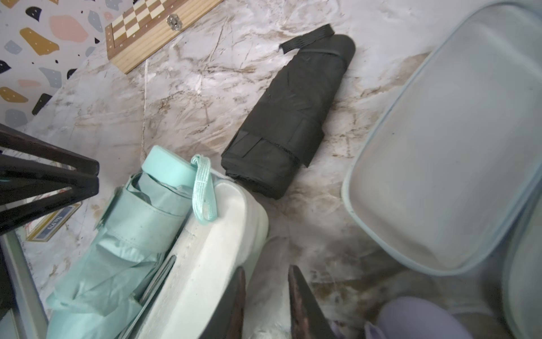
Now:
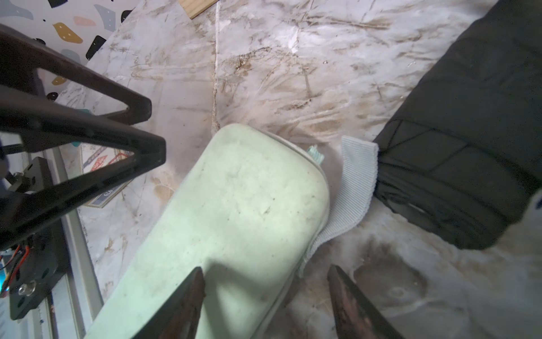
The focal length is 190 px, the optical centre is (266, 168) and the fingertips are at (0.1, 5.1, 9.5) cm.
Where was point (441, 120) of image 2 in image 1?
[253, 127]
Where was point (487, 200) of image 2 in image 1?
[268, 167]
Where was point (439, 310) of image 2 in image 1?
[275, 242]
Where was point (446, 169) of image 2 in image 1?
[250, 154]
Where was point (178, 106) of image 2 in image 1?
[114, 144]
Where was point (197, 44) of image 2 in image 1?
[130, 93]
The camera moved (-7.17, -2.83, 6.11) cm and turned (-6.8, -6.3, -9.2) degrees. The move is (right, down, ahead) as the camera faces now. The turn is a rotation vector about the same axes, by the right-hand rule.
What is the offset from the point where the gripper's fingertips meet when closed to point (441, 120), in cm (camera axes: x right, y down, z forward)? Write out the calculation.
Same point in image 1: (253, 127)
Lens distortion: small
With the camera's turn undone = (253, 127) rotated by (6.8, 6.3, 9.2) degrees = (283, 103)
Parallax in x = 283 - 441 = -158 px
Pixels from centre = 283 - 266 = 17 px
Depth = (focal length * move right - pixels from centre * move ahead) / parallax = (190 * (-7.17) - 17 * 6.11) / (-158) = (-1362.3 - 103.87) / (-158) = -1466.17 / (-158) = 9.3 cm
Right of the camera = (x - centre x) * depth / focal length = (441 - 266) * 9.3 / 190 = 8.6 cm
Down from the camera = (y - centre y) * depth / focal length = (120 - 168) * 9.3 / 190 = -2.3 cm
From the fingertips = (right, down, depth) - fingertips = (8.6, -2.3, 9.3) - (0.1, 5.1, 9.5) = (8.5, -7.4, -0.2) cm
If I closed now, would that point be between the fingertips? no
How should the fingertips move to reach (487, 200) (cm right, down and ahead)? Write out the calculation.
Same point in image 1: (268, 167)
Lens distortion: small
With the camera's turn undone = (268, 167) rotated by (6.8, 6.3, 9.2) degrees = (291, 146)
Parallax in x = 291 - 487 = -196 px
Pixels from centre = 291 - 266 = 25 px
Depth = (focal length * move right - pixels from centre * move ahead) / parallax = (190 * (-7.17) - 25 * 6.11) / (-196) = (-1362.3 - 152.75) / (-196) = -1515.05 / (-196) = 7.7 cm
Right of the camera = (x - centre x) * depth / focal length = (487 - 266) * 7.7 / 190 = 9.0 cm
Down from the camera = (y - centre y) * depth / focal length = (200 - 168) * 7.7 / 190 = 1.3 cm
From the fingertips = (right, down, depth) - fingertips = (9.0, 1.3, 7.7) - (0.1, 5.1, 9.5) = (8.9, -3.8, -1.8) cm
If I closed now, would that point be between the fingertips? no
